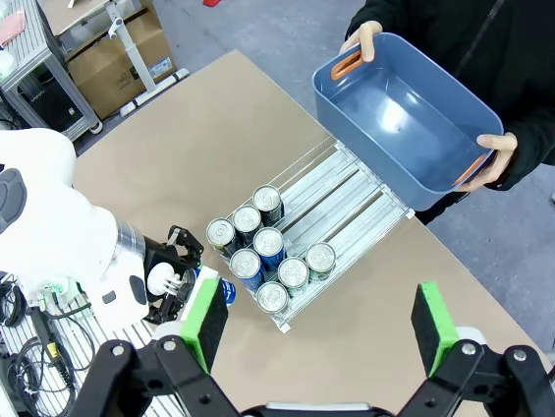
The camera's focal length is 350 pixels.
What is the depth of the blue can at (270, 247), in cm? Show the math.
True span ~ 4.5 cm
Edges: (259, 255), (282, 240)
Apparent span = sqrt((282 - 259)**2 + (255 - 240)**2) = 27 px
Depth = focal length * true span / apparent span = 350 * 4.5 / 27 = 58.3 cm
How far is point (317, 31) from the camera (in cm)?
218.3
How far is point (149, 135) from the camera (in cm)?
84.0
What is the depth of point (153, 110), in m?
0.871
